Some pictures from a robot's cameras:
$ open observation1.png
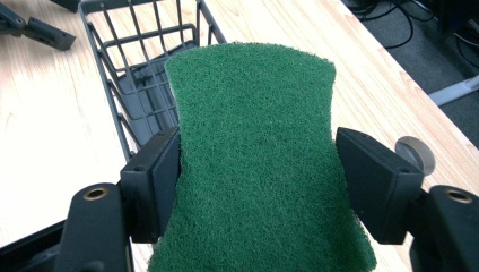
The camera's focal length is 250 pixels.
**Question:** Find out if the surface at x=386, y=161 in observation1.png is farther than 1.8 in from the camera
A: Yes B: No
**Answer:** A: Yes

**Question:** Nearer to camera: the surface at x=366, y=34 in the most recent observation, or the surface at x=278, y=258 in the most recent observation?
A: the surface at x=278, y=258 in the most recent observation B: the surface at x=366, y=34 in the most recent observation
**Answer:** A: the surface at x=278, y=258 in the most recent observation

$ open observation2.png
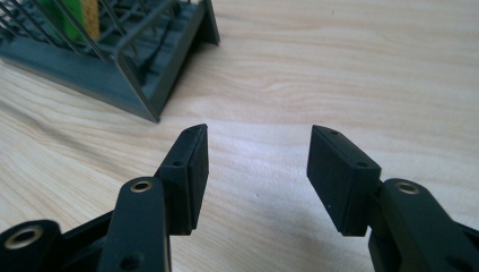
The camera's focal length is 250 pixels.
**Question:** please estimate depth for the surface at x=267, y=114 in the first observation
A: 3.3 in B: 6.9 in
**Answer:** A: 3.3 in

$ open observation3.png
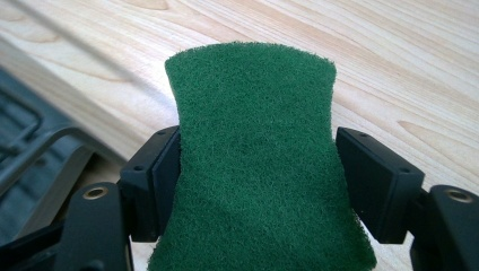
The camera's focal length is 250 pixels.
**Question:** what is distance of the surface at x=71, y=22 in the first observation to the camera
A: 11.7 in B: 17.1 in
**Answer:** A: 11.7 in

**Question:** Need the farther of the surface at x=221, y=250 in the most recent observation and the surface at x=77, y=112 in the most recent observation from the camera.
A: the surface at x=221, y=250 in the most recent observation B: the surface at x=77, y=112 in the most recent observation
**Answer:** B: the surface at x=77, y=112 in the most recent observation

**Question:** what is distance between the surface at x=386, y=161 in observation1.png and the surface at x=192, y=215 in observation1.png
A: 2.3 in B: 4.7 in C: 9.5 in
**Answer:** A: 2.3 in

